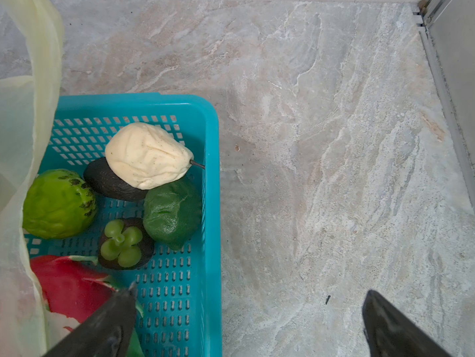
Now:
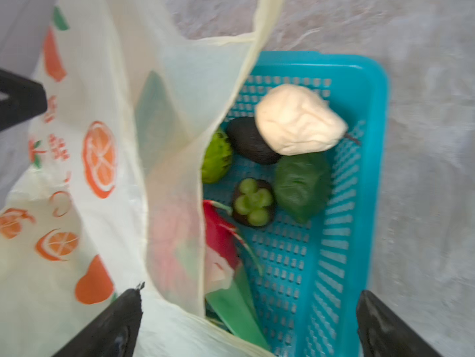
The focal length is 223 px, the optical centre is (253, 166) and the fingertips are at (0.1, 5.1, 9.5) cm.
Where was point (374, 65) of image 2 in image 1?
[204, 101]
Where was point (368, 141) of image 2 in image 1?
[206, 166]
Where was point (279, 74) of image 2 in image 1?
[126, 114]
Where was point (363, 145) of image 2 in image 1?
[205, 169]
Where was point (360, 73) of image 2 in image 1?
[195, 109]
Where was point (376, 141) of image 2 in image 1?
[214, 165]
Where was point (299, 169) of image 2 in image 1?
[163, 199]
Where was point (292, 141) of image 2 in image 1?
[146, 176]
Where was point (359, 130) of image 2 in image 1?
[204, 156]
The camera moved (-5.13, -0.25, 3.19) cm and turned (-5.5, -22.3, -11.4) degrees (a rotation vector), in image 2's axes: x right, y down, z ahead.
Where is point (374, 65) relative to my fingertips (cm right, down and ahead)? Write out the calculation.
In image 1: (204, 101)
Lens distortion: small
Corrected for the turn = (204, 101) rotated by (5.5, 22.3, 11.4) degrees = (308, 77)
Disparity in x = 308 - 374 = -66 px
Pixels from centre = 308 - 253 = 55 px
Depth = (focal length * move right - pixels from centre * move ahead) / disparity = (223 * (-5.13) - 55 * 3.19) / (-66) = (-1143.99 - 175.45) / (-66) = -1319.44 / (-66) = 20.0 cm
Right of the camera ≈ 10.9 cm
Down from the camera ≈ -8.5 cm
Offset = (right, down, depth) - fingertips = (10.9, -8.5, 20.0) - (0.1, 5.1, 9.5) = (10.8, -13.6, 10.5) cm
Would the fingertips close on that exact spot? no
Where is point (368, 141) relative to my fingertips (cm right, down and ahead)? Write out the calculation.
In image 1: (206, 166)
Lens distortion: small
Corrected for the turn = (206, 166) rotated by (5.5, 22.3, 11.4) degrees = (297, 144)
Disparity in x = 297 - 368 = -71 px
Pixels from centre = 297 - 253 = 44 px
Depth = (focal length * move right - pixels from centre * move ahead) / disparity = (223 * (-5.13) - 44 * 3.19) / (-71) = (-1143.99 - 140.36) / (-71) = -1284.35 / (-71) = 18.1 cm
Right of the camera = (x - centre x) * depth / focal length = (368 - 253) * 18.1 / 223 = 9.3 cm
Down from the camera = (y - centre y) * depth / focal length = (141 - 166) * 18.1 / 223 = -2.0 cm
Offset = (right, down, depth) - fingertips = (9.3, -2.0, 18.1) - (0.1, 5.1, 9.5) = (9.2, -7.1, 8.6) cm
Would the fingertips close on that exact spot? no
